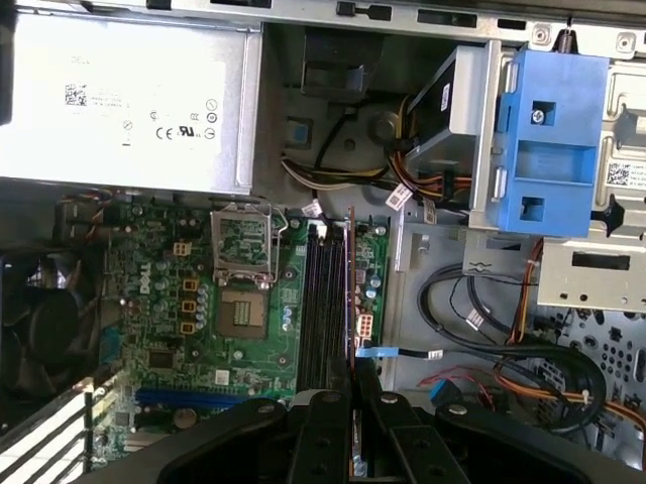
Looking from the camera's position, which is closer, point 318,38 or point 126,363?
point 318,38

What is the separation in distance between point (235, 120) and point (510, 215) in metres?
0.135

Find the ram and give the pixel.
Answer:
[352,304]

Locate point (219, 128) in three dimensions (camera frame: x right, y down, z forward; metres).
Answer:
(-0.049, -0.056, 0.189)

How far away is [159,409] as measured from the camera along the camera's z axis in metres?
0.342

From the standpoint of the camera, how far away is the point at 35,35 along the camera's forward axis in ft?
0.604

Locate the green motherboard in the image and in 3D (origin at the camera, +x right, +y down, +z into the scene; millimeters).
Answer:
(183, 304), at (-117, 48, 332)

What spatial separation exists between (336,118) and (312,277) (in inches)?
5.38

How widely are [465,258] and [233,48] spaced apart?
21.0 cm

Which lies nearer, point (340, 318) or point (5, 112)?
point (5, 112)

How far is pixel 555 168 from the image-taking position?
0.187 meters

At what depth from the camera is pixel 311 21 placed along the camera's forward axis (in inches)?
6.97

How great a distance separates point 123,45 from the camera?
0.185 meters

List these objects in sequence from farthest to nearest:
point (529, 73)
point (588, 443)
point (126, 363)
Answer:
point (126, 363) → point (588, 443) → point (529, 73)

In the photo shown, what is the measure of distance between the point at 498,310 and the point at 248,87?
11.12 inches

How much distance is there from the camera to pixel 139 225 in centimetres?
33.4

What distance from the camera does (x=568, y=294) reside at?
0.194 m

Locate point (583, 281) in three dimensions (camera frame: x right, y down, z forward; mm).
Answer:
(128, 17, 194)

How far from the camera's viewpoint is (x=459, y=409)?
0.105 m
